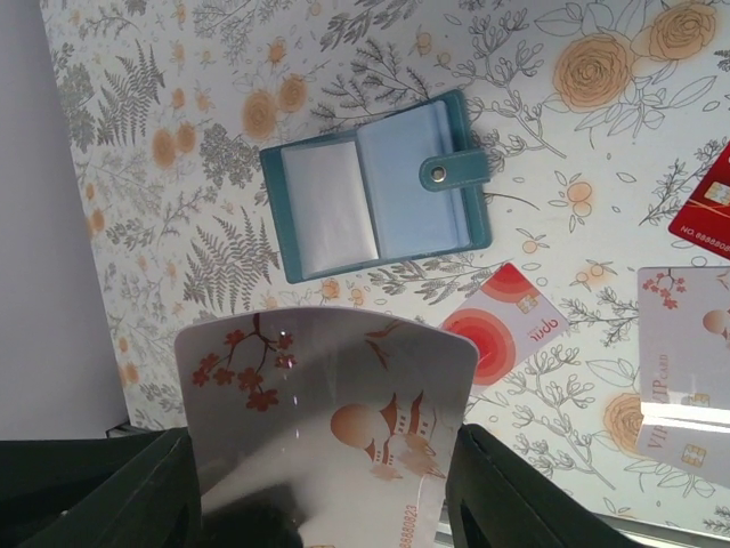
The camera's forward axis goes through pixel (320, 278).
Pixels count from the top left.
(1) Give three numbers, x, y, z, in mm: the position of the red-circle card relative to the camera, with axes x forward, y left, z up.
Solution: (321, -123, -31)
